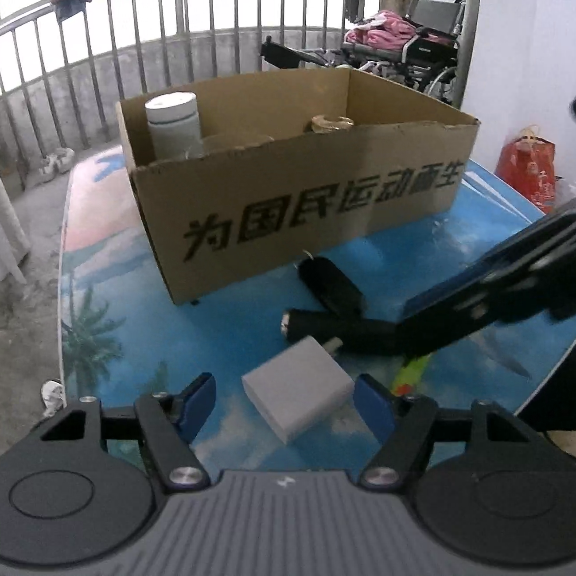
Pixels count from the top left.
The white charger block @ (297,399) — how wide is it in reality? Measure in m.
Roughly 0.051 metres.
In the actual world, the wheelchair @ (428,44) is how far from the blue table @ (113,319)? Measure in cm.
Straight line: 178.0 centimetres.
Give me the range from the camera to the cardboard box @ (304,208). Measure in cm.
Looks like 22.9 centimetres.
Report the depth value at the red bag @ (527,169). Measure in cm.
Depth: 94.7 centimetres.
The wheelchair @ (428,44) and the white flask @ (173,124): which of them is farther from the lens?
the wheelchair
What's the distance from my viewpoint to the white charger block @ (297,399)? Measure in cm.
Maybe 16.9 centimetres.
